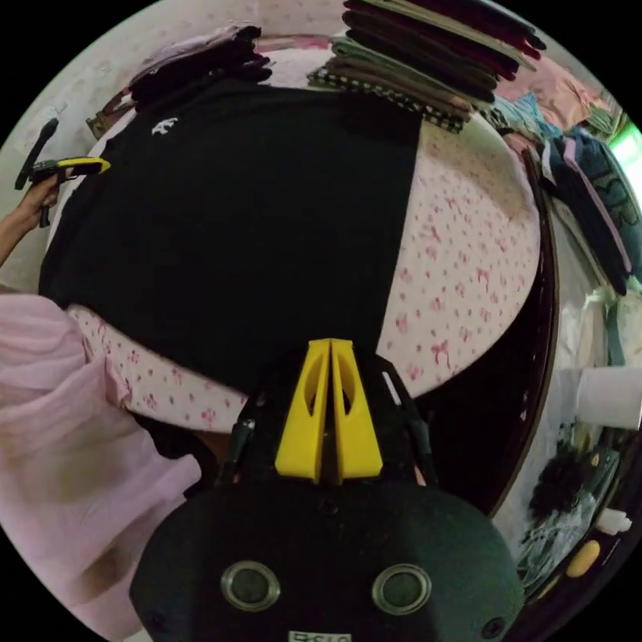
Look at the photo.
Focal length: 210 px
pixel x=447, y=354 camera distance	26.3 cm
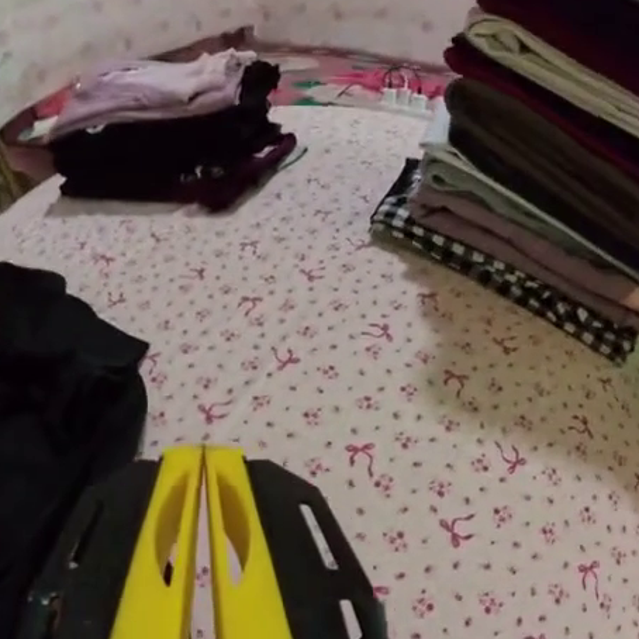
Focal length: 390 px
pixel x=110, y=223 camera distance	73.2 cm
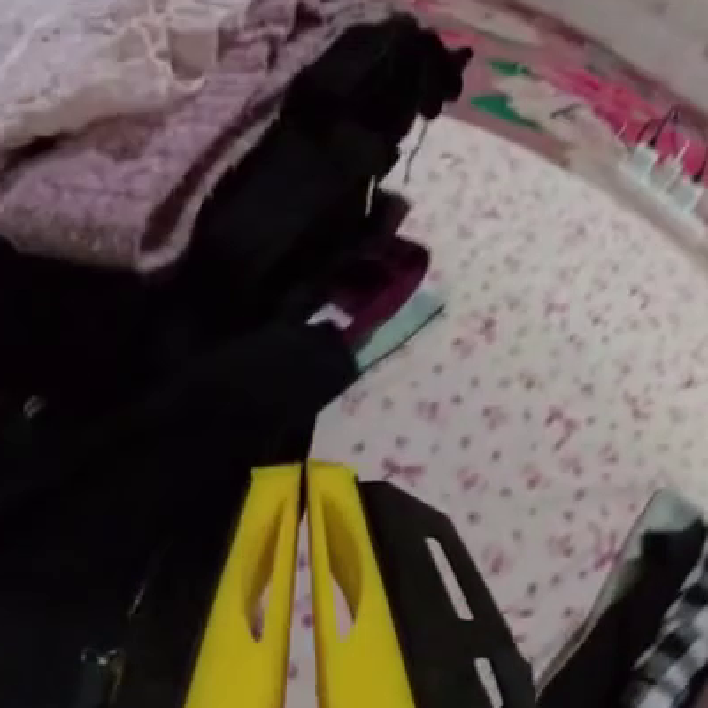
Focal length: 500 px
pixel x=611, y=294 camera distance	53.0 cm
